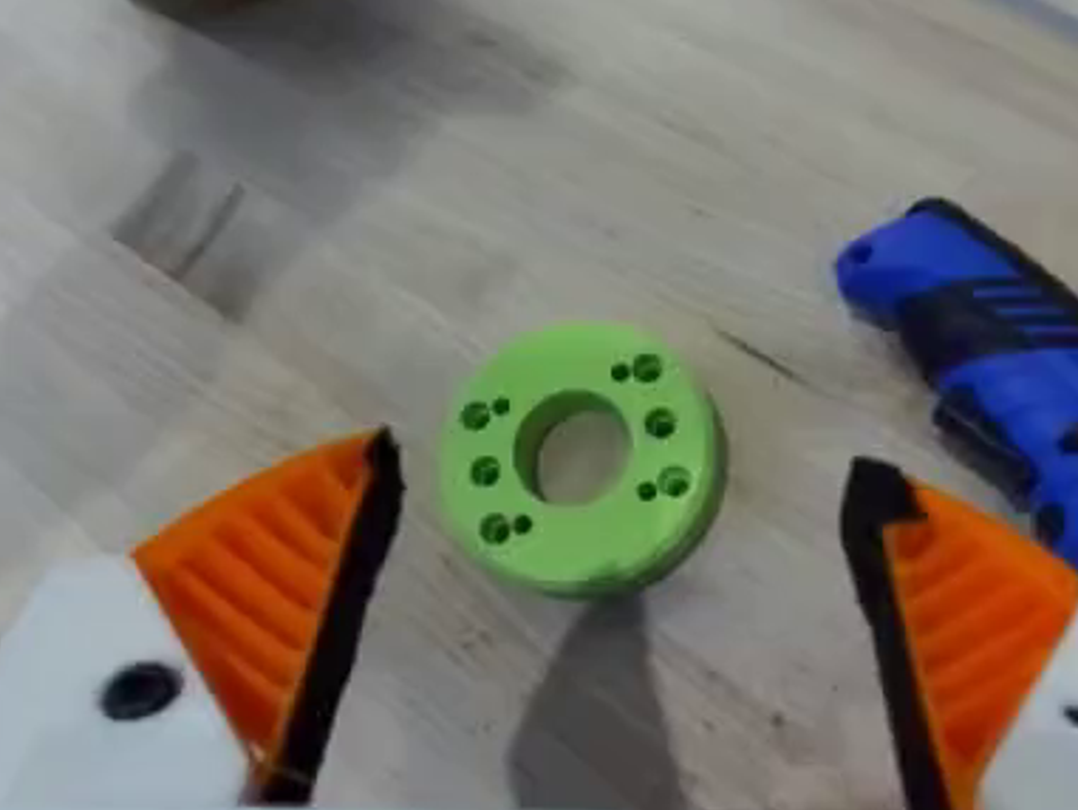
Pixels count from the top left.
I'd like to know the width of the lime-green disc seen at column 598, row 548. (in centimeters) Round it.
About 9cm, judging by the image.

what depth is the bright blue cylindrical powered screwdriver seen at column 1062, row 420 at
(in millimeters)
It's roughly 273mm from the lens.

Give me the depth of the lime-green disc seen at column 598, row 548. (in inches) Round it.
12in.

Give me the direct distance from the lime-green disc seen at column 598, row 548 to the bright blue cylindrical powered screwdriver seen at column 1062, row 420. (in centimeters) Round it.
13cm

